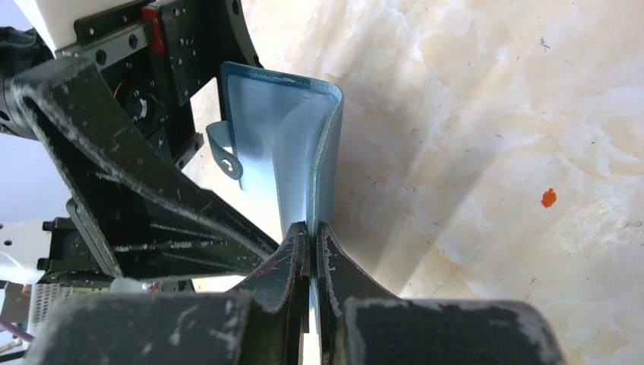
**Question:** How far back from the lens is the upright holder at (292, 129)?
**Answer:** Relative to the camera, the upright holder at (292, 129) sits at a depth of 19.3 cm.

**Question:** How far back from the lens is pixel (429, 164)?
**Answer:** Relative to the camera, pixel (429, 164) sits at a depth of 17.2 cm.

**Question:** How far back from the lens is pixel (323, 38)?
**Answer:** Relative to the camera, pixel (323, 38) sits at a depth of 25.5 cm.

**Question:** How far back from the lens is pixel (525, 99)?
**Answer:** Relative to the camera, pixel (525, 99) sits at a depth of 13.9 cm.

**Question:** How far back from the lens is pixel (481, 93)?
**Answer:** Relative to the camera, pixel (481, 93) sits at a depth of 15.4 cm.

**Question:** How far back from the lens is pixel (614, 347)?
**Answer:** Relative to the camera, pixel (614, 347) sits at a depth of 11.1 cm.

